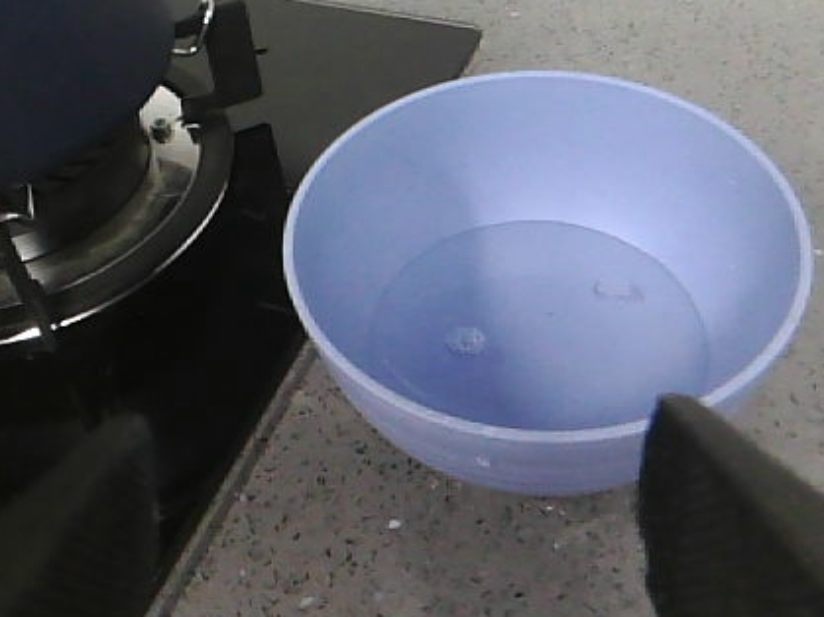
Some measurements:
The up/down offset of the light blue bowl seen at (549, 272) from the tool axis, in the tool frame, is 6.6 cm down.
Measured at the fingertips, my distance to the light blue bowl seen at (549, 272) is 22.4 cm.
